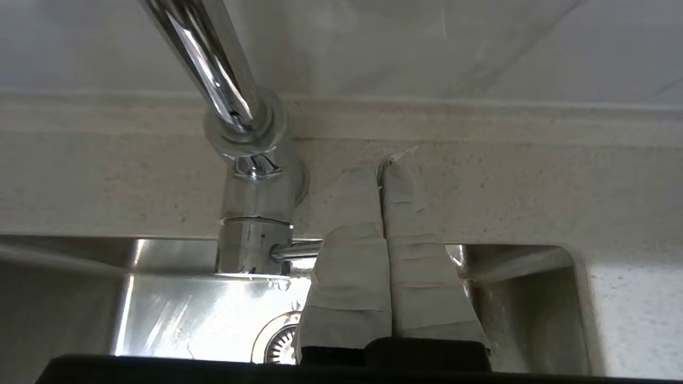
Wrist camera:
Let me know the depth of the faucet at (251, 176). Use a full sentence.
From the look of it, the faucet at (251, 176) is 20.8 cm from the camera.
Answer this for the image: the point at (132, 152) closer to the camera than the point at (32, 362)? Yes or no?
yes
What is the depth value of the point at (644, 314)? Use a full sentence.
The depth of the point at (644, 314) is 25.2 cm.
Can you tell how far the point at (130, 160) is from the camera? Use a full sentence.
From where the picture was taken, the point at (130, 160) is about 28.9 cm away.
